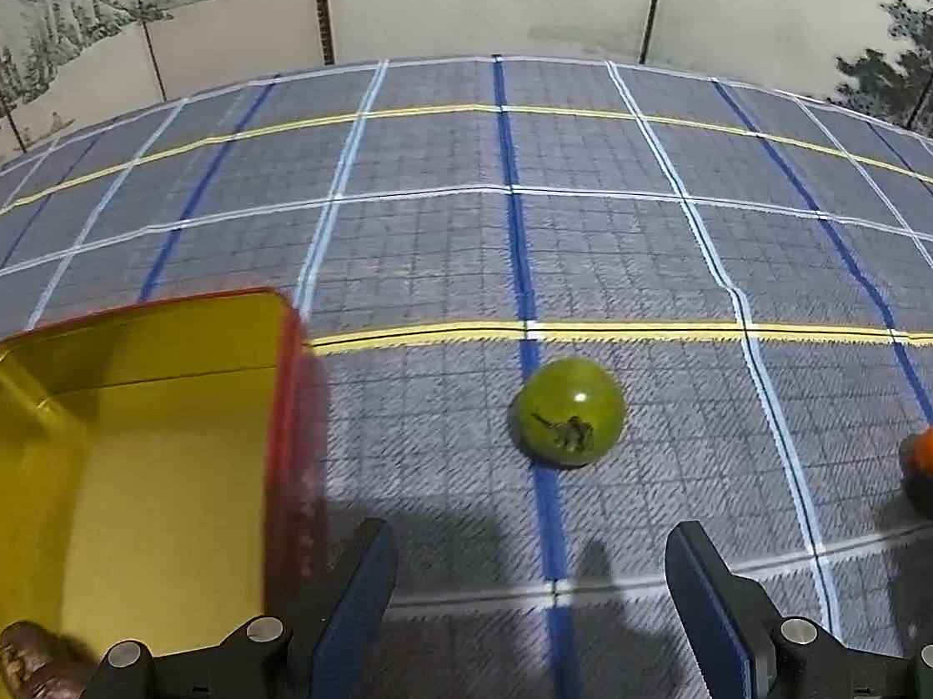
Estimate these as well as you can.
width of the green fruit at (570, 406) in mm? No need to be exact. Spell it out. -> thirty-seven millimetres
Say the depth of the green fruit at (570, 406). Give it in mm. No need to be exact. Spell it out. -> one hundred sixty-three millimetres
